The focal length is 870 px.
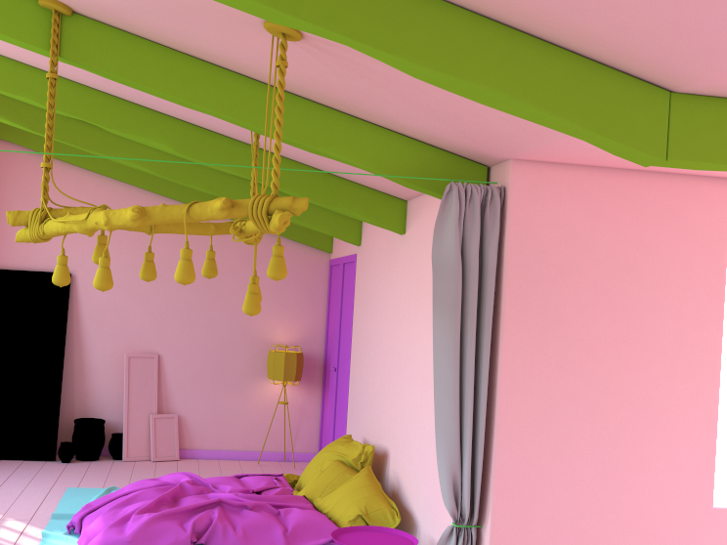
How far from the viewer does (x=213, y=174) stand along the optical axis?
8.87 meters

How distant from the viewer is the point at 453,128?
487 centimetres

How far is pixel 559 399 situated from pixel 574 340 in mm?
362

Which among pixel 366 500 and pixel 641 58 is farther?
pixel 366 500

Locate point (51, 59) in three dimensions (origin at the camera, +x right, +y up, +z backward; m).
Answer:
(-1.76, 1.20, -4.85)

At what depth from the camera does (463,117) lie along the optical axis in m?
4.63

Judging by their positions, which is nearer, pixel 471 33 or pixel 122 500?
pixel 471 33

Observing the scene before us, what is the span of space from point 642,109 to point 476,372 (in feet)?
7.06

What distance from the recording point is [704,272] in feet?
17.6

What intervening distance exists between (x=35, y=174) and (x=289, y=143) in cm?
612

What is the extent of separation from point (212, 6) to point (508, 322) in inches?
94.7

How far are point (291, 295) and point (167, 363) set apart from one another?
1.76m

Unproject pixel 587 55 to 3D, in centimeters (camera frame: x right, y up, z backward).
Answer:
(85, 83, -337)

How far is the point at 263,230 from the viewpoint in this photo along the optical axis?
4.14 meters

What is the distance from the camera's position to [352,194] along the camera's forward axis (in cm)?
730

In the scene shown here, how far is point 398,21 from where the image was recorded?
3.23 metres

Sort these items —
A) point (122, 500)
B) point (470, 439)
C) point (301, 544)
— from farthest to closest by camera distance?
1. point (122, 500)
2. point (301, 544)
3. point (470, 439)

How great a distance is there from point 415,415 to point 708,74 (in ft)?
13.2

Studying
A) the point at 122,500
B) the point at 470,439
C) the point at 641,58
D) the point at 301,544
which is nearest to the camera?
the point at 641,58

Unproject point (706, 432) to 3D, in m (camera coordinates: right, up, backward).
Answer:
(2.08, -0.97, -5.34)

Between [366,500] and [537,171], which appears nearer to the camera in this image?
[537,171]

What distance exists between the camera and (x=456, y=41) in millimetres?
3278

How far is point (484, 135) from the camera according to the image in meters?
4.82
